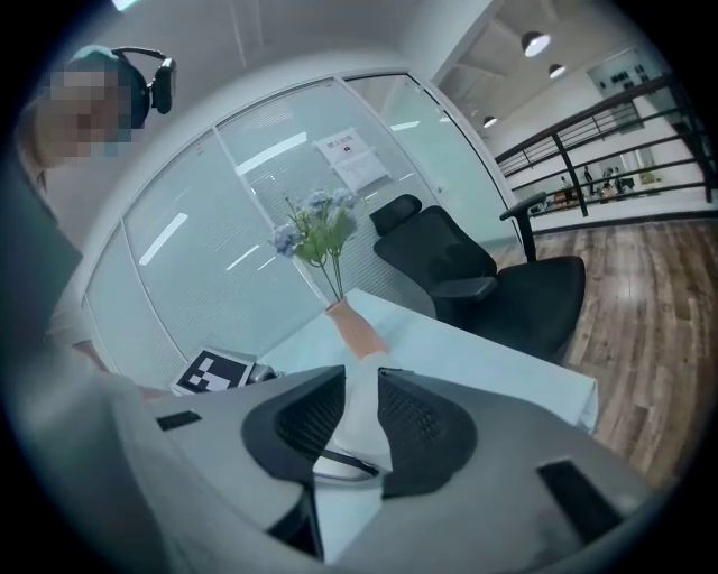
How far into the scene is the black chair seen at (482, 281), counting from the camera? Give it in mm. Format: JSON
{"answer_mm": 354}

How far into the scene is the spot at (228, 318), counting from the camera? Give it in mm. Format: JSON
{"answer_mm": 891}

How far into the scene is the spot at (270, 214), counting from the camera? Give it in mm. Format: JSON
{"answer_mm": 921}

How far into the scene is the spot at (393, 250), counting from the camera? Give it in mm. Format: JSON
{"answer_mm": 889}

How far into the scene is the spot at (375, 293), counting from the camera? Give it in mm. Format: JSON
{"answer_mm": 1089}

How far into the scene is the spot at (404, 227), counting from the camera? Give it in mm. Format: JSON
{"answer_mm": 942}

